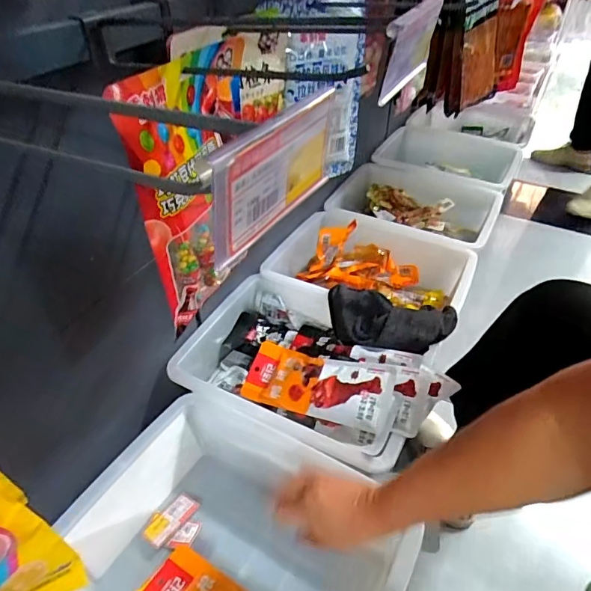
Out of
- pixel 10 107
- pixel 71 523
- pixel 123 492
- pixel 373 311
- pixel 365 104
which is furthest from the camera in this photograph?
pixel 365 104

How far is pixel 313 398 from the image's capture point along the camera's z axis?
0.63m

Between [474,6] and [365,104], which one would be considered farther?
[365,104]

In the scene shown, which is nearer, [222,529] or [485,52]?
[222,529]

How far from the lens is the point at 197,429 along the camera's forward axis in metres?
0.65

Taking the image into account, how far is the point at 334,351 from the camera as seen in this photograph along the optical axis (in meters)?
0.70

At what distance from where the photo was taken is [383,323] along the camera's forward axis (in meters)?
0.70

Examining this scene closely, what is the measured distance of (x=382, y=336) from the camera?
2.292 feet

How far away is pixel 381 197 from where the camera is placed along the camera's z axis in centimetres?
117.4

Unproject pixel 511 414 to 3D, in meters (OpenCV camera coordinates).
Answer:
(0.165, 0.091, 0.342)

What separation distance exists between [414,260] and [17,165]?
2.399ft

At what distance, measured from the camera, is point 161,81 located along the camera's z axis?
342mm

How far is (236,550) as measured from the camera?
0.58m

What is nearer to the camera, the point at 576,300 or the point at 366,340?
the point at 576,300

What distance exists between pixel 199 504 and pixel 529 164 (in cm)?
160.5

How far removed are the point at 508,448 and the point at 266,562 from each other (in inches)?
14.88

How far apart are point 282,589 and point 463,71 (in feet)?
3.23

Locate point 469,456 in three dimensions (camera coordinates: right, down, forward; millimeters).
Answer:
(139, 128, 358)

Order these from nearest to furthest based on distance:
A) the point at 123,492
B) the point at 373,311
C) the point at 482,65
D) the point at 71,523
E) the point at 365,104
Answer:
the point at 71,523 < the point at 123,492 < the point at 373,311 < the point at 482,65 < the point at 365,104

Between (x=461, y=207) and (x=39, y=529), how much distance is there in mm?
1056

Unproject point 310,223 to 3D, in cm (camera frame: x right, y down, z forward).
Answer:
(3.2, -16.0, 99.4)

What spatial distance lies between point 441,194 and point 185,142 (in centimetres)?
87.0

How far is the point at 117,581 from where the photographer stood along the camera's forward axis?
0.56m
